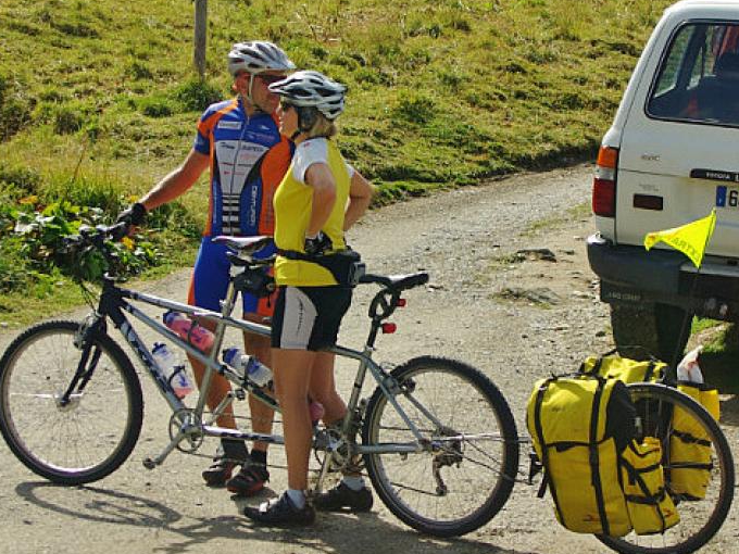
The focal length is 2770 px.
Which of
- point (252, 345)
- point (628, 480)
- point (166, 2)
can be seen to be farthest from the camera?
point (166, 2)

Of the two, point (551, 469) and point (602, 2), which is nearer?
point (551, 469)

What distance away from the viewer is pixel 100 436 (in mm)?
12232

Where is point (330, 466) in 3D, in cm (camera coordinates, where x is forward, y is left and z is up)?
(1145, 16, -78)

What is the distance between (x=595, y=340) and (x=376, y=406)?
6215mm

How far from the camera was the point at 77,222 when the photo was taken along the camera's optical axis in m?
20.1

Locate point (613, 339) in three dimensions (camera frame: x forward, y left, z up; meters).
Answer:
(16.81, -1.48, -0.38)

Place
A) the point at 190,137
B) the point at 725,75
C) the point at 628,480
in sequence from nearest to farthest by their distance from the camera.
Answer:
the point at 628,480 → the point at 725,75 → the point at 190,137

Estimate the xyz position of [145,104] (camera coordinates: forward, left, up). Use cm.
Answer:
(2790, 226, 174)

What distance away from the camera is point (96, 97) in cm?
2854

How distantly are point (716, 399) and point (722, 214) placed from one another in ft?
10.6

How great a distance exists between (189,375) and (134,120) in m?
14.4

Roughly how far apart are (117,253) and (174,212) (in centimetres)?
208

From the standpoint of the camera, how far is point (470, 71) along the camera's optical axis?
109 feet

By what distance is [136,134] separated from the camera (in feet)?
86.4

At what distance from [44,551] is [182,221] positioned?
37.4 ft

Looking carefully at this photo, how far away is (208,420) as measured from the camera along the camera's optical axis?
1197cm

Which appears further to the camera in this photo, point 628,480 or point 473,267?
point 473,267

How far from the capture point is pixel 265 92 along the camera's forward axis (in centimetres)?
1209

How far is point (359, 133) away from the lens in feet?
90.4

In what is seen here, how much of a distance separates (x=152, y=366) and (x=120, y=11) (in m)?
23.2

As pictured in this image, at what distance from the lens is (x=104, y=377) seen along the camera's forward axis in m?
12.1

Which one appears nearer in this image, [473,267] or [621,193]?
[621,193]
